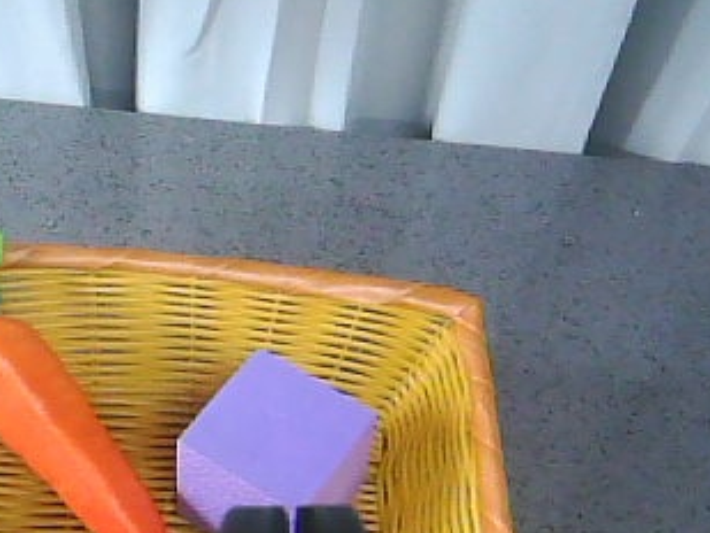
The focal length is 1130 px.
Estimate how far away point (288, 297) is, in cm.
51.7
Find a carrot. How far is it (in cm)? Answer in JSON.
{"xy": [8, 375], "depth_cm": 46.5}
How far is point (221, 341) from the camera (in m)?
0.525
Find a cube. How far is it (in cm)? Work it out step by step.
Pixel: (279, 437)
Opposite edges: (198, 415), (349, 502)
Size in pixels = sqrt((349 - 198)**2 + (502 - 415)**2) = 174 px
Actual size ~ 7.6 cm
Distance from the camera = focal length * actual size / size in pixels = 1130 * 7.6 / 174 = 49.4 cm
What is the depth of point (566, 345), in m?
0.599
